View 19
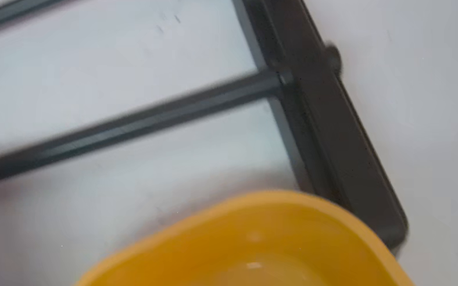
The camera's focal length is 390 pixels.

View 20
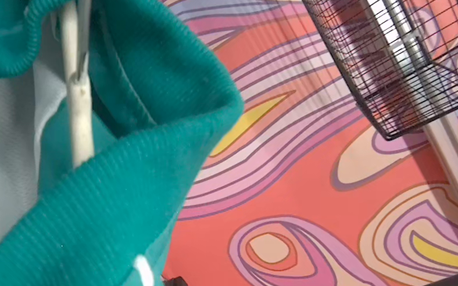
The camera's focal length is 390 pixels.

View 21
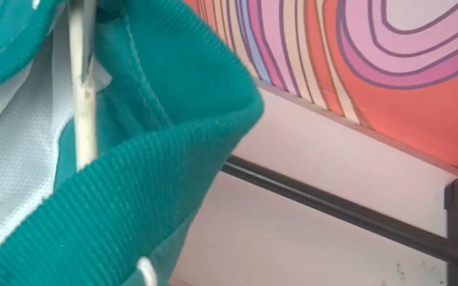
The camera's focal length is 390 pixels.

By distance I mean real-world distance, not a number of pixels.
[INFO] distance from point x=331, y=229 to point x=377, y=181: 95 millimeters
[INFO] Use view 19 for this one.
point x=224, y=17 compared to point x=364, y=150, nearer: point x=364, y=150
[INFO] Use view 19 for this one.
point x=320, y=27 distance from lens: 351 millimeters
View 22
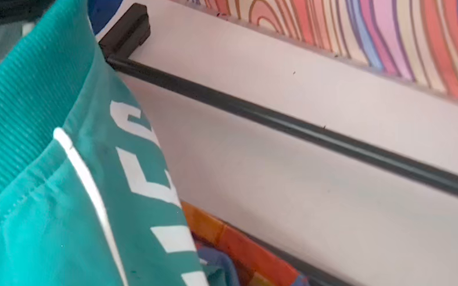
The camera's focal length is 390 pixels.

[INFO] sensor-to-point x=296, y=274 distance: 264 millimeters
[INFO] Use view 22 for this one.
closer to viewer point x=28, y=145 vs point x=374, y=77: point x=28, y=145
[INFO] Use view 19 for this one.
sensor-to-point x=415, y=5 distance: 357 millimeters
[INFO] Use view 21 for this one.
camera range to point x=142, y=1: 127 millimeters
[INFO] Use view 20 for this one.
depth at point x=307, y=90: 664 millimeters
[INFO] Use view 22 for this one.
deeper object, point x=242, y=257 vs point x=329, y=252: point x=329, y=252
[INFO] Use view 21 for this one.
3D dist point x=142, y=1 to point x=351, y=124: 499 millimeters
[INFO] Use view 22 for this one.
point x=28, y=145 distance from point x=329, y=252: 377 millimeters
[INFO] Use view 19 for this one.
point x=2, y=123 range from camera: 320 millimeters
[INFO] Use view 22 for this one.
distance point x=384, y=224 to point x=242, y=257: 240 millimeters
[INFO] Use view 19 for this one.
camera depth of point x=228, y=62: 341 millimeters
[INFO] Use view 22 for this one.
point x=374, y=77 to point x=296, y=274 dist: 414 millimeters
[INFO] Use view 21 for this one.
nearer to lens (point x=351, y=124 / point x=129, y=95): point x=129, y=95
